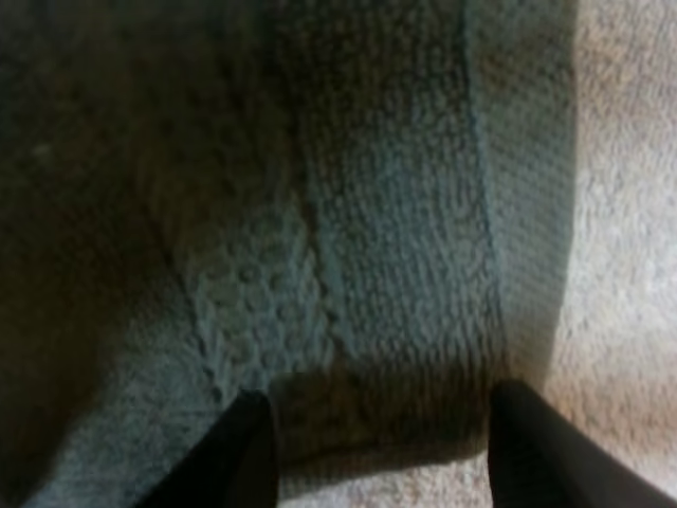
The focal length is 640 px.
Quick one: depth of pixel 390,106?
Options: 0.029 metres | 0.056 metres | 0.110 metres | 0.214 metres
0.110 metres
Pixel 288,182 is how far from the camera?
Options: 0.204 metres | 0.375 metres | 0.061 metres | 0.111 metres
0.111 metres
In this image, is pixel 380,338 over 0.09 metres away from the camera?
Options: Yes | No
Yes
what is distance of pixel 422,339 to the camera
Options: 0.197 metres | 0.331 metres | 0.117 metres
0.117 metres
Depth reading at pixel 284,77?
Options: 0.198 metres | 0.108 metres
0.108 metres
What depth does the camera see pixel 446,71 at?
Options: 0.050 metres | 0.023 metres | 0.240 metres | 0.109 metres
0.109 metres
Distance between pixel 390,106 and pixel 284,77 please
0.019 metres.
